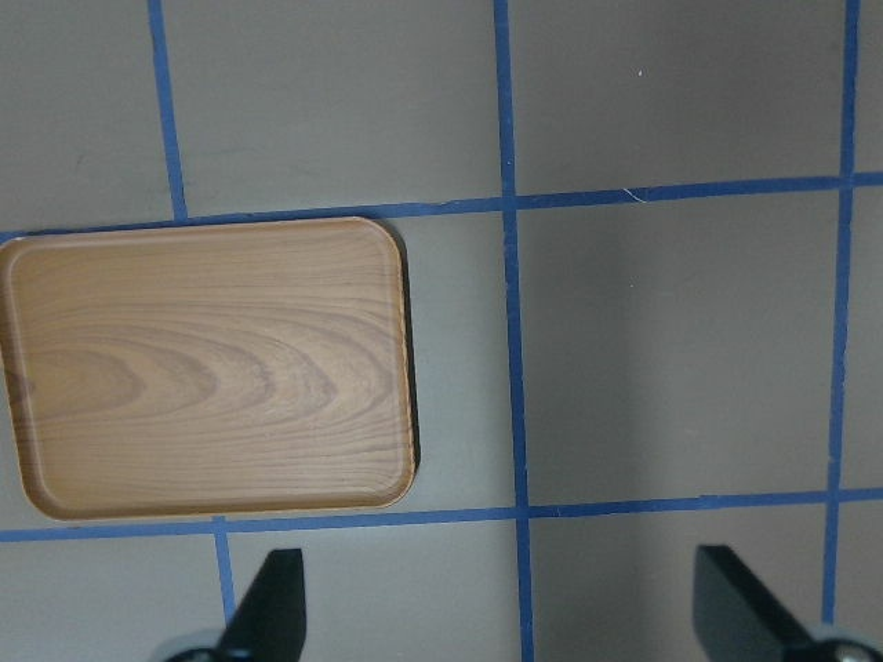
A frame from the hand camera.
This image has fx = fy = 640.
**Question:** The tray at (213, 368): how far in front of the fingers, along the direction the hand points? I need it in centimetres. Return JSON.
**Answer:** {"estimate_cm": 33.2}

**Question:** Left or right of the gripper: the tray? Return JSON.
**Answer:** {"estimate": "left"}

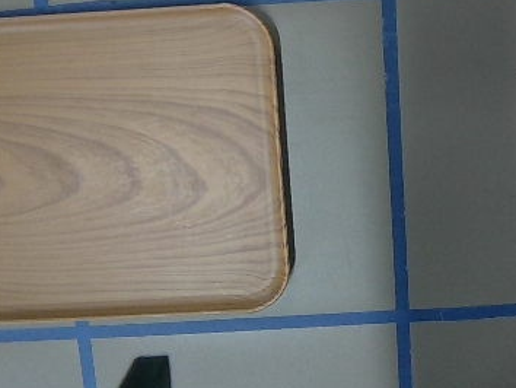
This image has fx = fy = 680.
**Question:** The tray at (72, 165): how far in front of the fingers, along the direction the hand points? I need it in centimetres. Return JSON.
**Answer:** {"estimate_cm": 33.2}

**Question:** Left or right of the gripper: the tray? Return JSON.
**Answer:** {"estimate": "left"}

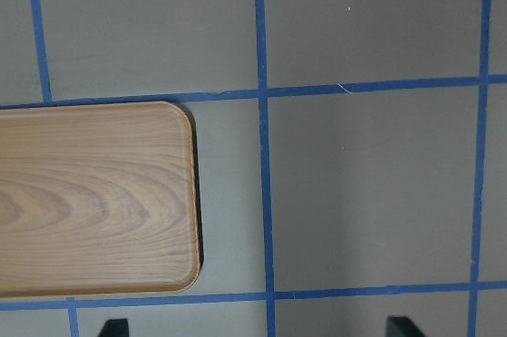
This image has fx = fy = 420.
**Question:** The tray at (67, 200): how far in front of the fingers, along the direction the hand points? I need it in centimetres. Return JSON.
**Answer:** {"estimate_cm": 33.3}

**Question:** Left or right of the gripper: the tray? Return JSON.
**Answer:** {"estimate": "left"}

